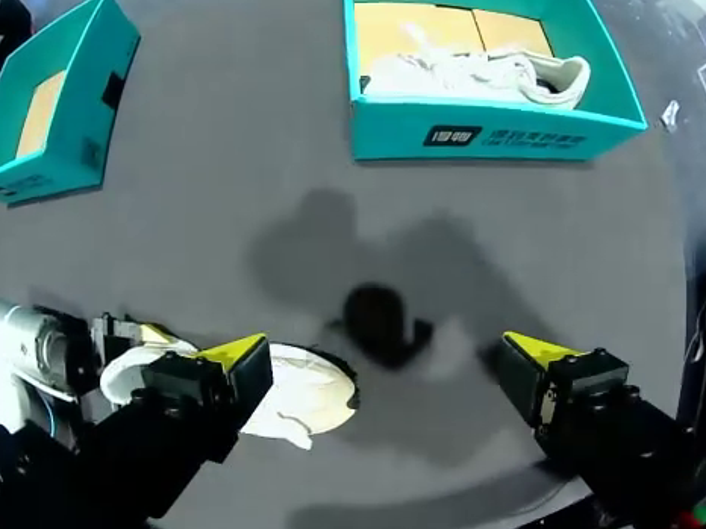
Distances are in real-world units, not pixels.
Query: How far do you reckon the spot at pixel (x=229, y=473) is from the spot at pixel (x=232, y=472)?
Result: 0.7 cm
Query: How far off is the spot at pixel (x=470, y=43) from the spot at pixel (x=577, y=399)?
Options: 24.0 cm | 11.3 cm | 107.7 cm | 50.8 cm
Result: 50.8 cm
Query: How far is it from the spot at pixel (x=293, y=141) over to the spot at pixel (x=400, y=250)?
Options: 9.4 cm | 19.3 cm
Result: 19.3 cm
